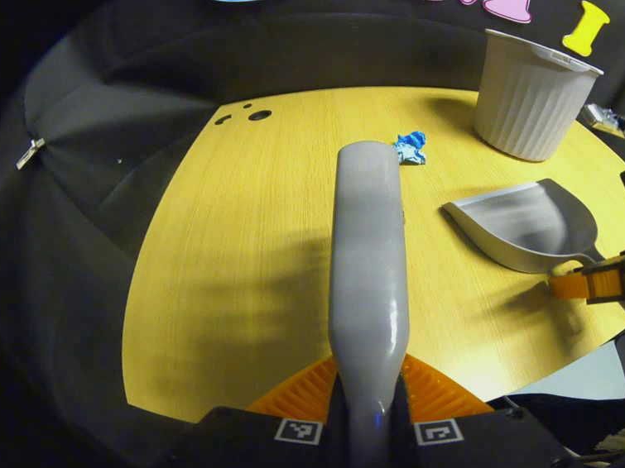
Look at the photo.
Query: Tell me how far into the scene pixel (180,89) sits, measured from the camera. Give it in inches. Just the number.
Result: 20.3
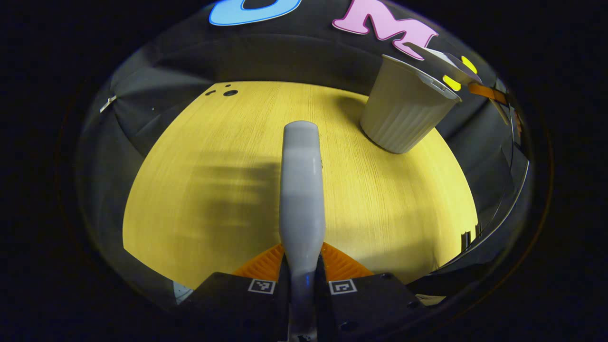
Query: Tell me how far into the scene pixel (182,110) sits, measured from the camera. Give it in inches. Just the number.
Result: 14.8
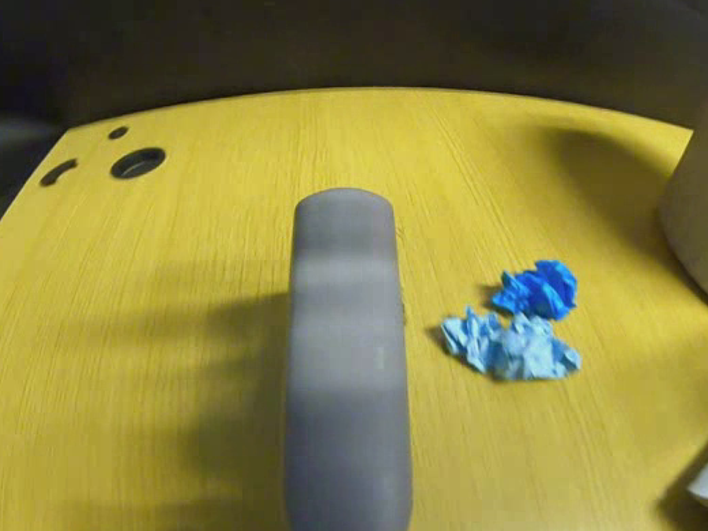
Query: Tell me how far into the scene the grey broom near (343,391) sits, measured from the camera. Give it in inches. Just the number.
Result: 4.1
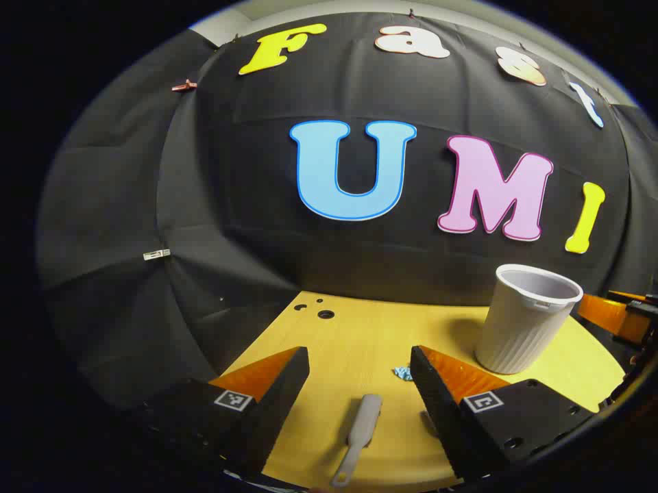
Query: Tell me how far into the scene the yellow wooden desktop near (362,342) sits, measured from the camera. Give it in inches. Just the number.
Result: 20.0
